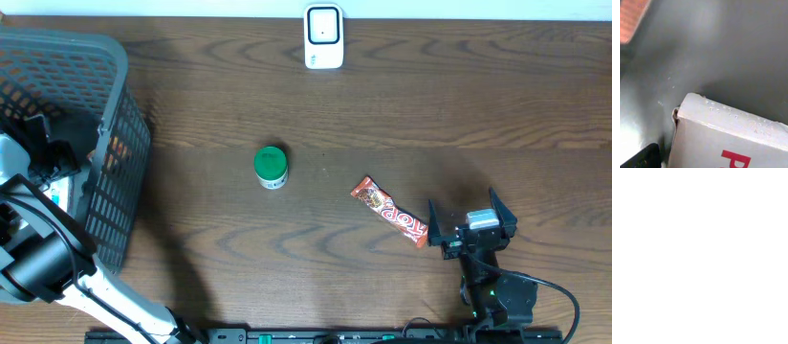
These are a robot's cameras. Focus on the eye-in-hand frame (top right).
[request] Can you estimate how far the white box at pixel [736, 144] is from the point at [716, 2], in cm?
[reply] 6.0 centimetres
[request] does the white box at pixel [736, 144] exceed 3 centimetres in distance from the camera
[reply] yes
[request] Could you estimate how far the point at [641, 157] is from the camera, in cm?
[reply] 8.1 centimetres
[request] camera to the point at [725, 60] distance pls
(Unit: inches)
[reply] 3.5 inches
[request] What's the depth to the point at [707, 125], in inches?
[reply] 2.7 inches
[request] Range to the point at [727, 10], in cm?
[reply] 8.5 centimetres
